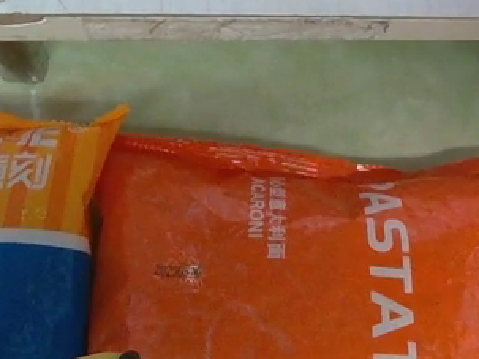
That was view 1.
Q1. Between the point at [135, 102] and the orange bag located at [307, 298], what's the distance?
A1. My estimate is 5.1 inches.

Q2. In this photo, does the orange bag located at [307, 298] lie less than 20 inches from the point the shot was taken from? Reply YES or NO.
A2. YES

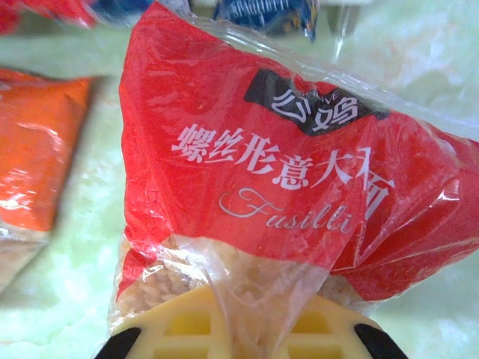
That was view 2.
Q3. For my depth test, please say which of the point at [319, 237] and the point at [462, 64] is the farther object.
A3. It would be the point at [462, 64].

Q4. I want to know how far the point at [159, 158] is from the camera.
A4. 3.6 inches.

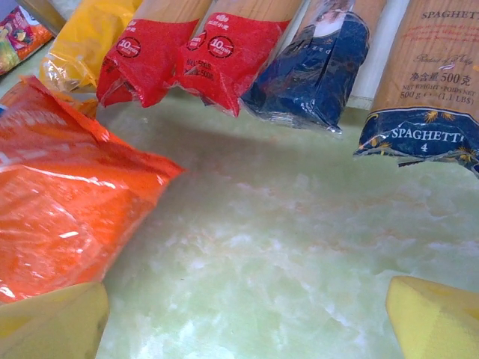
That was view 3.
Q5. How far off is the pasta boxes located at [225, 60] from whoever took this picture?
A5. About 9.1 inches from the camera.

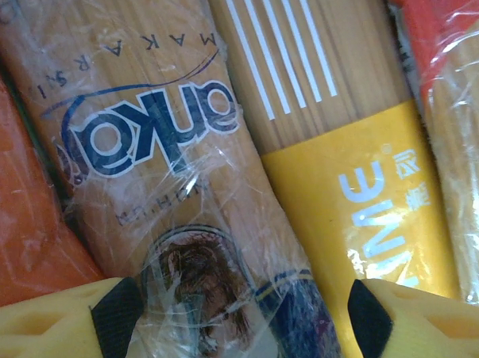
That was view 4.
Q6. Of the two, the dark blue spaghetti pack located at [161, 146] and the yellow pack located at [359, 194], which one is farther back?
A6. That's the yellow pack.

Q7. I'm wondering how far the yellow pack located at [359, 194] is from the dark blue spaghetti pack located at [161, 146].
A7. 2.7 inches

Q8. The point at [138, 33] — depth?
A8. Roughly 3.3 inches from the viewpoint.

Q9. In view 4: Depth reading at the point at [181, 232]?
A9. About 3.4 inches from the camera.

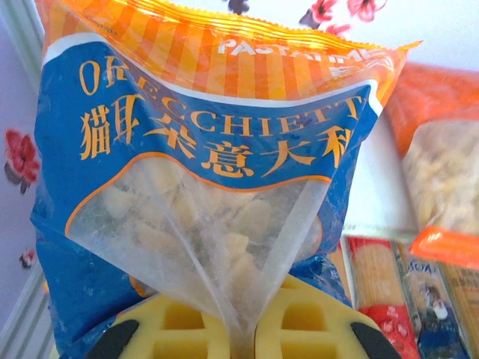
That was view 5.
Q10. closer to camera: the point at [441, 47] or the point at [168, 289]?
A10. The nearer one is the point at [168, 289].

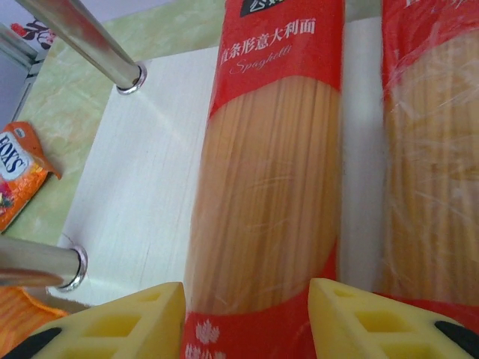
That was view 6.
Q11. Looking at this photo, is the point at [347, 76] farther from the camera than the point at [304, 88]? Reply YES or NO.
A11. YES

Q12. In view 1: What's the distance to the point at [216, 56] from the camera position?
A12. It's roughly 11.9 inches from the lens.

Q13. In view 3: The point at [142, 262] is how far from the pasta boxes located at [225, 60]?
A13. It comes to 8.3 inches.

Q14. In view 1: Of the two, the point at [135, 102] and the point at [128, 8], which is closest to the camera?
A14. Pretty sure it's the point at [128, 8].

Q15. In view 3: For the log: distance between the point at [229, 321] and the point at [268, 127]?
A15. About 7.7 inches, straight-line.

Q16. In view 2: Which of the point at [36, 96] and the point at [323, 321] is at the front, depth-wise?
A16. That's the point at [323, 321].

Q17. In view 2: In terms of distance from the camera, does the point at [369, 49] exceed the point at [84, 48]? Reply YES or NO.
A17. NO

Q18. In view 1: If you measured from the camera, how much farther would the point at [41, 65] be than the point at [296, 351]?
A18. About 3.2 inches.

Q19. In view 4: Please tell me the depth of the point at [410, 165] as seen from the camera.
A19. Approximately 4.3 inches.

